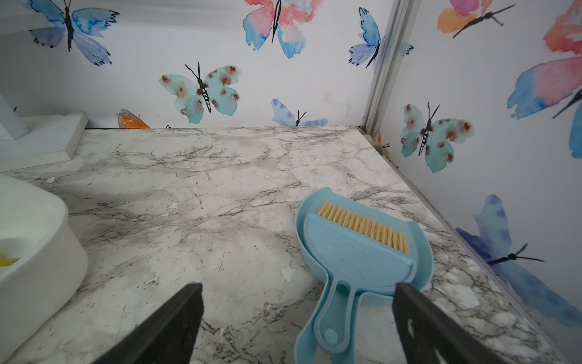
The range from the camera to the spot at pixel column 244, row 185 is 0.291 m.
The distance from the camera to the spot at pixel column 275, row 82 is 0.417 m.
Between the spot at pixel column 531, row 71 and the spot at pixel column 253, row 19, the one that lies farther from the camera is the spot at pixel column 253, row 19.
